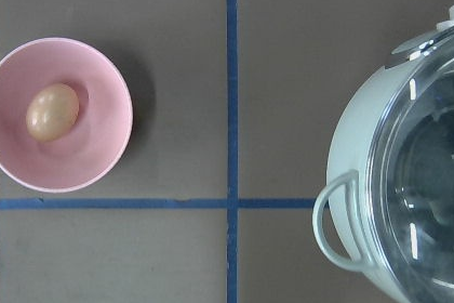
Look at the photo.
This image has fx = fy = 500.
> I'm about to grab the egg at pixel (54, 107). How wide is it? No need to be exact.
approximately 0.05 m
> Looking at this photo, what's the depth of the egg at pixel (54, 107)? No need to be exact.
approximately 0.46 m
